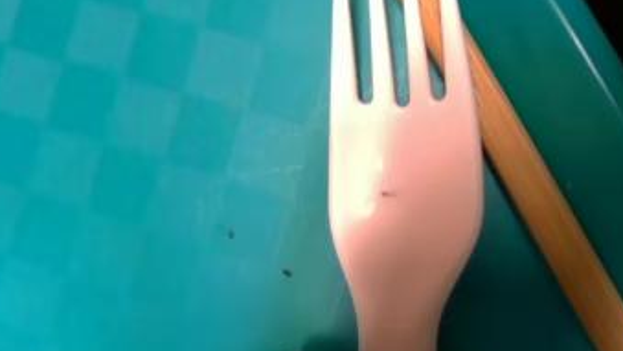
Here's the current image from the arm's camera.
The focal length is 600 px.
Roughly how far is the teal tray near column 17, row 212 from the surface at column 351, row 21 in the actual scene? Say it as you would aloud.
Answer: seven centimetres
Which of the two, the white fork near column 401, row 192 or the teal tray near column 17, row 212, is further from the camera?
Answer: the teal tray
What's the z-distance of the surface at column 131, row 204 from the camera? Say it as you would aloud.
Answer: eleven centimetres
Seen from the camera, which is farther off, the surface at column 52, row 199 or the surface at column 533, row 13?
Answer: the surface at column 52, row 199
